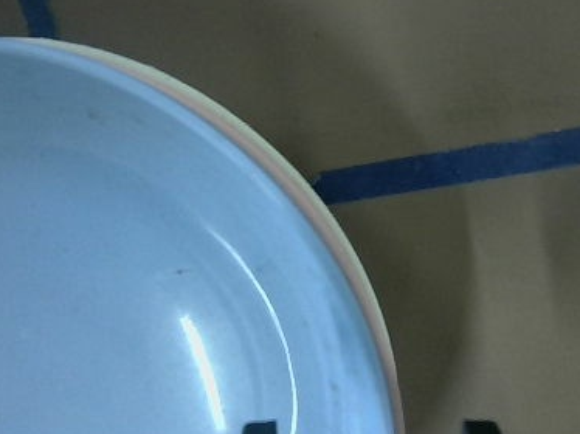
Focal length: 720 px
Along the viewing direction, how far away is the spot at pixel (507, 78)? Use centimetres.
Around 18.5 cm.

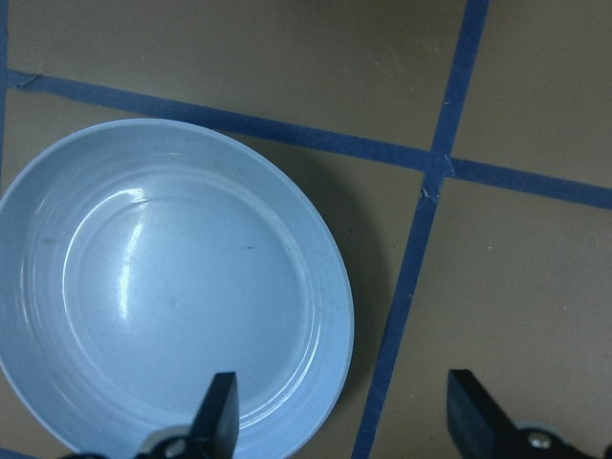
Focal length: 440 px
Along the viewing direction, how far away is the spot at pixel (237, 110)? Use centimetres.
Around 22.6 cm.

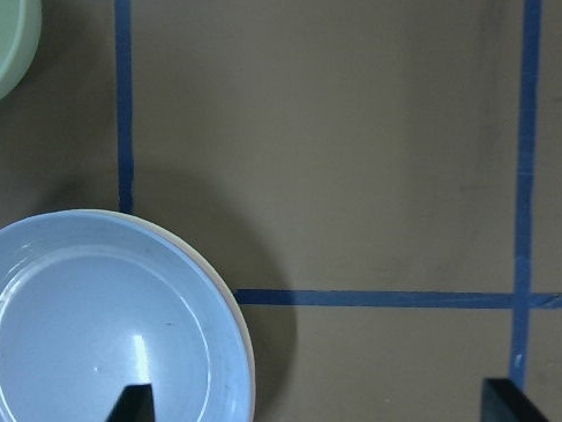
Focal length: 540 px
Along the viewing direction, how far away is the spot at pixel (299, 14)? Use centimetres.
Around 31.9 cm.

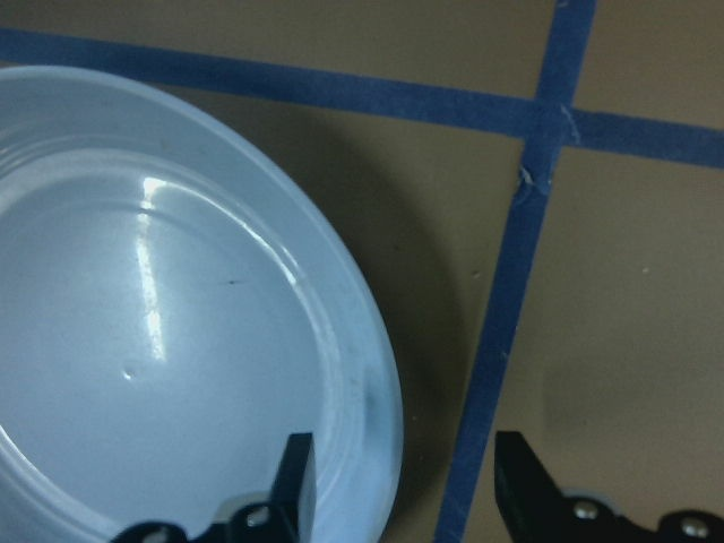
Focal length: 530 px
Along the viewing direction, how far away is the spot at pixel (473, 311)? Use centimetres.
Around 16.0 cm.

